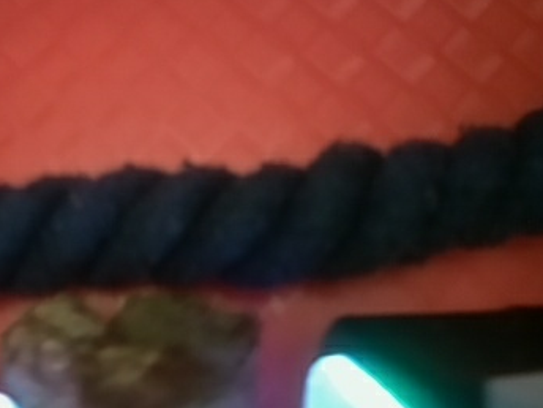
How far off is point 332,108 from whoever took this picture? 90 mm
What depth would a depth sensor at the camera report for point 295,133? 88 mm
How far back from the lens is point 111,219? 74 mm
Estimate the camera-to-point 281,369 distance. 76 mm
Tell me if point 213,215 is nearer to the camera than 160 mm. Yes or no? yes
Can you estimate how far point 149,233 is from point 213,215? 10 mm
